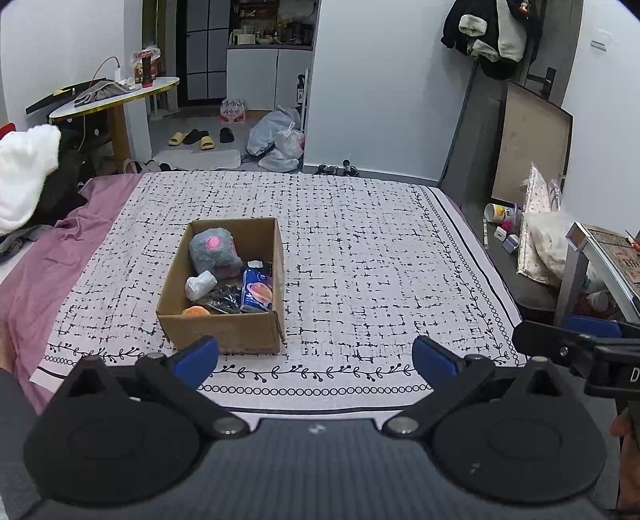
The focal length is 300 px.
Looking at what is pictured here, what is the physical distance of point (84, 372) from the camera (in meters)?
0.07

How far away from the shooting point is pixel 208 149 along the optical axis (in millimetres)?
1936

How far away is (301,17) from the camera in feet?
6.92

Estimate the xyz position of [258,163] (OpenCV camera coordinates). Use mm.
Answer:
(-362, -656, 1783)

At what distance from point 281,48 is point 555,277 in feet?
8.71

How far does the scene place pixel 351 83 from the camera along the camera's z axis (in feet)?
4.53

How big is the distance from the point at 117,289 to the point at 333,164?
1.52 meters

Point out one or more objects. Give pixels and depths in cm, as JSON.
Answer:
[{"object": "blue tissue pack", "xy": [258, 291], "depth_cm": 42.1}, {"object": "black wrapper", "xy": [224, 299], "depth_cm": 41.1}, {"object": "patterned bed cover", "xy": [360, 248], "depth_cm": 60.7}, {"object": "brown cardboard box", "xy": [224, 334], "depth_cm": 34.7}, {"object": "round table", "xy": [116, 98], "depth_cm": 69.1}]

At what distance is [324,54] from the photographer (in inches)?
49.77

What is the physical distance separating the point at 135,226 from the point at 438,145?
1.70m

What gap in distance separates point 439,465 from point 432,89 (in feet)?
5.93

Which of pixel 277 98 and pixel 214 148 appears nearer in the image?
pixel 214 148

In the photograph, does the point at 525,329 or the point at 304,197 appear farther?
the point at 304,197

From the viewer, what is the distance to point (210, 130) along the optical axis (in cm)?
223.7

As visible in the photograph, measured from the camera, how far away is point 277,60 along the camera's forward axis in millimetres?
2180

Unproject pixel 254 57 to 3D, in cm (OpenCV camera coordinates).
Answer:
(-55.2, -188.0, 214.1)

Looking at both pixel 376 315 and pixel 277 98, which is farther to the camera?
pixel 277 98

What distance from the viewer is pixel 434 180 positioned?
70.53 inches
